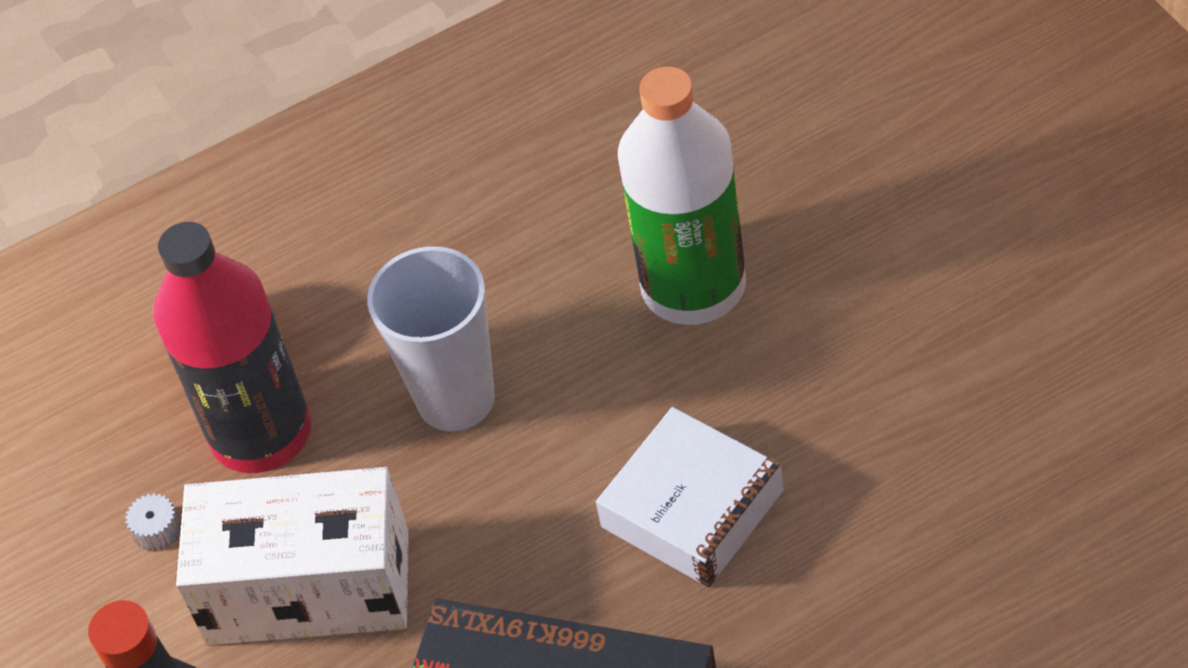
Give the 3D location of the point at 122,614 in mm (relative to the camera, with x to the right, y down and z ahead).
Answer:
(-232, 138, 1235)

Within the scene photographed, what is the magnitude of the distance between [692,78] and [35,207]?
1.03 meters

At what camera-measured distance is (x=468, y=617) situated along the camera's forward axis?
1411mm

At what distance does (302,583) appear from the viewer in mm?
1432

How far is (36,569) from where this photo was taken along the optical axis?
5.032 feet

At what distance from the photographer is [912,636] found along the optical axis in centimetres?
143.7

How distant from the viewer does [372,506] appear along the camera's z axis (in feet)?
4.74

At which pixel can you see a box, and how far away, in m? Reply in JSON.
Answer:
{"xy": [294, 557], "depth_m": 1.432}

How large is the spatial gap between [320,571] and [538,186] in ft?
1.16

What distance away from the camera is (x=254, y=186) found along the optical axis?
5.554 feet

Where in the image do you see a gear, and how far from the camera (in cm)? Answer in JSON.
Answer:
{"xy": [153, 522], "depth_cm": 152.1}

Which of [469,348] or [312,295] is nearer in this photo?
[469,348]

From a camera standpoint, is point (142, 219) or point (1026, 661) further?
point (142, 219)

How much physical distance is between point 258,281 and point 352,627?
0.21 metres

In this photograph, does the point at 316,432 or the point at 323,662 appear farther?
the point at 316,432

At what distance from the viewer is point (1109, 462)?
1489mm

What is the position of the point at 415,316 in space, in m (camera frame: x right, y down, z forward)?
(-0.109, -0.010, 1.538)

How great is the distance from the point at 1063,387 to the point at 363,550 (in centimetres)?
43.5

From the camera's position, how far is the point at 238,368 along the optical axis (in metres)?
1.47
